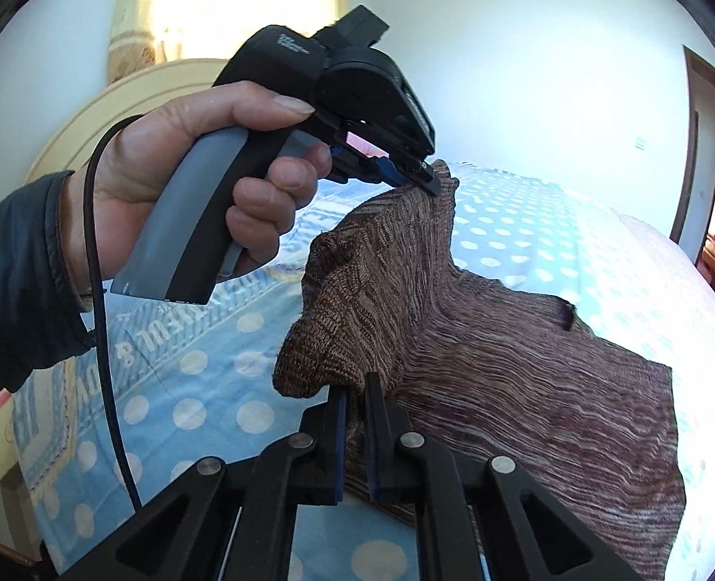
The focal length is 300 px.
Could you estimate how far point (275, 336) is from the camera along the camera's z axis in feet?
0.82

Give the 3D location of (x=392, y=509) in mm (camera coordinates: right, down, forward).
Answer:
(19, 116, 126)

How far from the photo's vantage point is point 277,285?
31.9 cm

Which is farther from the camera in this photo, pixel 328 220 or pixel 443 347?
pixel 328 220

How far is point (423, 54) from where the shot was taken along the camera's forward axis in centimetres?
166.6

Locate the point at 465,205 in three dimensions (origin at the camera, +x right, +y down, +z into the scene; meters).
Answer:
(0.229, -0.181, 0.585)

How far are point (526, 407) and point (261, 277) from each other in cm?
29.8

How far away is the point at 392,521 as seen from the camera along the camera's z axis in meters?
0.12

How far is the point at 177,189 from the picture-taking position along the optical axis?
3.70 inches

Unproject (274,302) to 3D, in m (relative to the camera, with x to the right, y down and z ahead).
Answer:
(-0.084, 0.011, 0.293)

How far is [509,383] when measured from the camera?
0.19 metres

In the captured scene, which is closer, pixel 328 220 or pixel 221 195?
pixel 221 195

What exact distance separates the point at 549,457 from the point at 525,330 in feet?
0.40

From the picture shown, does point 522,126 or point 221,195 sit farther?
point 522,126

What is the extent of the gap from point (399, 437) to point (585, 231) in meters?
0.66

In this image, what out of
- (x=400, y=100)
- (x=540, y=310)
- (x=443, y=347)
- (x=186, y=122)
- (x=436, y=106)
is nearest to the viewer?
(x=186, y=122)

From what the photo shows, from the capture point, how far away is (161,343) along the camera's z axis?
23.6 cm

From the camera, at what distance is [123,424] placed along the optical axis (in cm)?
15.9

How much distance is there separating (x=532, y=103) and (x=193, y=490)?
2310 millimetres

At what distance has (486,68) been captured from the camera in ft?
4.95

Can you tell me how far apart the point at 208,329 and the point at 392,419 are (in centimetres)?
22.8

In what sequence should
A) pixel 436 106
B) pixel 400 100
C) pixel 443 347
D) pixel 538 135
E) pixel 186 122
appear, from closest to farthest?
pixel 186 122
pixel 400 100
pixel 443 347
pixel 538 135
pixel 436 106

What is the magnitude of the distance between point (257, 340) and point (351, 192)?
0.49m
